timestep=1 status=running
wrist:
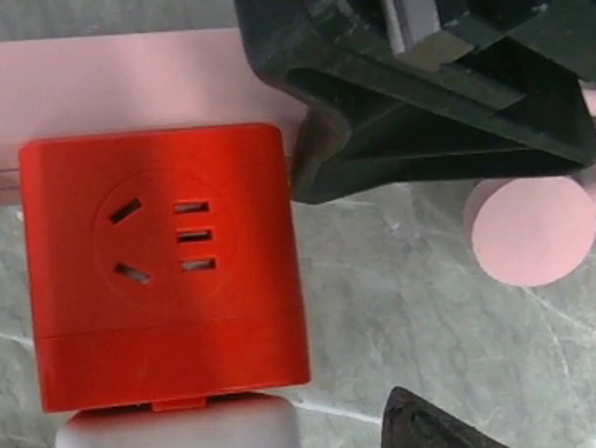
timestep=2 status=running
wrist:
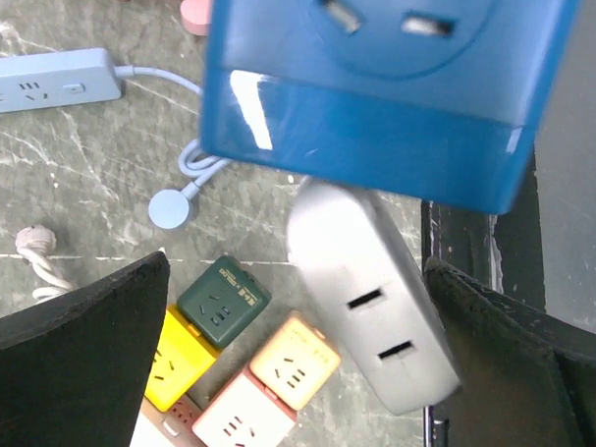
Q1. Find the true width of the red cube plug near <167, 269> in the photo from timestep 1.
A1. The physical width of the red cube plug near <167, 269> in the photo from timestep 1 comes out to 0.058 m.

